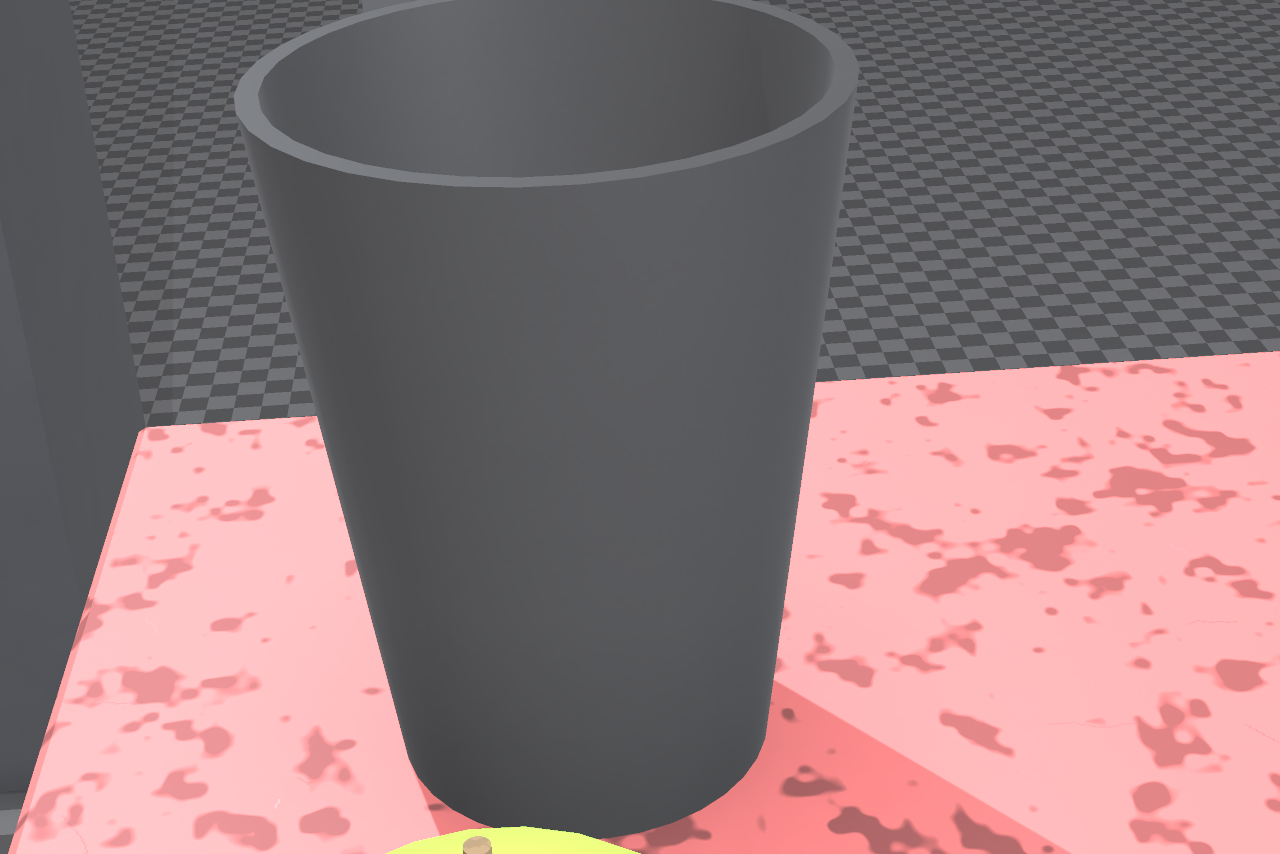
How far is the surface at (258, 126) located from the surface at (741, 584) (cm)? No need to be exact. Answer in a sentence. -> The direct distance between the surface at (258, 126) and the surface at (741, 584) works out to 9 cm.
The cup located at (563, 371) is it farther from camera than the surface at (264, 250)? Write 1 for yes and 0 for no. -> 0
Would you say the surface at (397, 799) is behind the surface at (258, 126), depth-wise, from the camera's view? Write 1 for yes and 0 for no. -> 1
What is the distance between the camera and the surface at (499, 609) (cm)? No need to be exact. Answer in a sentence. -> The depth of the surface at (499, 609) is 25 cm.
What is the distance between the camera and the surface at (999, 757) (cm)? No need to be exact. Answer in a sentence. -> Along the camera's viewing axis, the surface at (999, 757) is 28 cm out.
